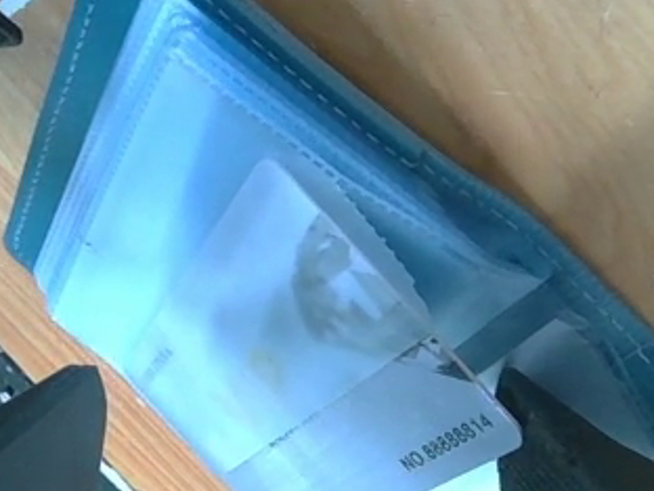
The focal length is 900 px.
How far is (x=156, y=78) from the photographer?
0.453 feet

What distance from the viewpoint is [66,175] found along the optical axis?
17.1 centimetres

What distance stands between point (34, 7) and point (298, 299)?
88 millimetres

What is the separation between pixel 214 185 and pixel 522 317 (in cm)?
5.1

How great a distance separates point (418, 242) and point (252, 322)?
1.31 inches

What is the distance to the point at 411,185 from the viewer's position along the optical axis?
13.0cm

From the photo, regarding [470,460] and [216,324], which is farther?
[216,324]

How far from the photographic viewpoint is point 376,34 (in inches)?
5.29

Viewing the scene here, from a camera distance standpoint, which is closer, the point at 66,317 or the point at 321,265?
the point at 321,265

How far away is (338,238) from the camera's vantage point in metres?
0.126

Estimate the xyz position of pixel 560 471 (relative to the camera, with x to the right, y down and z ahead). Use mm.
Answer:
(27, 26, 102)

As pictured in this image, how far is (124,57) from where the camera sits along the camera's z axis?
0.141 meters

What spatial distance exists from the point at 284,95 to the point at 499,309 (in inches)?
1.74

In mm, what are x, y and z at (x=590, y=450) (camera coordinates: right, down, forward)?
(30, 24, 104)

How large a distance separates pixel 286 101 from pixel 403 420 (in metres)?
0.050

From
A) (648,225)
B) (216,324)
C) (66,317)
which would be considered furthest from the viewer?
(66,317)

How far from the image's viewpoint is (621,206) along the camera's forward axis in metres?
0.124

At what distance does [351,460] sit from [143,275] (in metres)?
0.050

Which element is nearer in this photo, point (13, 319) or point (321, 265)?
point (321, 265)

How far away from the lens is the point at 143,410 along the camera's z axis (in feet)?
0.759

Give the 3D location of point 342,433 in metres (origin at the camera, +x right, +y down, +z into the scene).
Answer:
(0.002, 0.030, 0.144)

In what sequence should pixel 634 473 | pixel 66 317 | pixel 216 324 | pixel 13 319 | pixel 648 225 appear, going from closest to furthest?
pixel 634 473 < pixel 648 225 < pixel 216 324 < pixel 66 317 < pixel 13 319

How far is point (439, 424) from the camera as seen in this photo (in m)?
0.130
